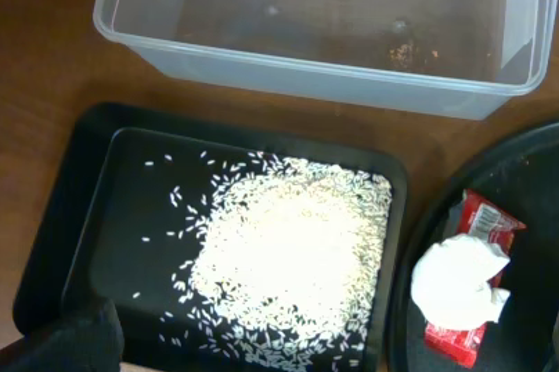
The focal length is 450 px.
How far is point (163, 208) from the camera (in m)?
0.38
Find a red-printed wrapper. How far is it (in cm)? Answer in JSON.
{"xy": [476, 217], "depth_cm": 35.0}
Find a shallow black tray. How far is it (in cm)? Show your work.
Position in the image: (93, 259)
Endpoints: (43, 221), (389, 287)
Span in pixels = sqrt((389 - 43)^2 + (287 - 221)^2) = 352 px
Actual span ≈ 27.2 cm
Depth = focal length * actual span / span in pixels = 450 * 27.2 / 352 = 34.8 cm
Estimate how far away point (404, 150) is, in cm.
38.7
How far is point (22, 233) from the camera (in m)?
0.38
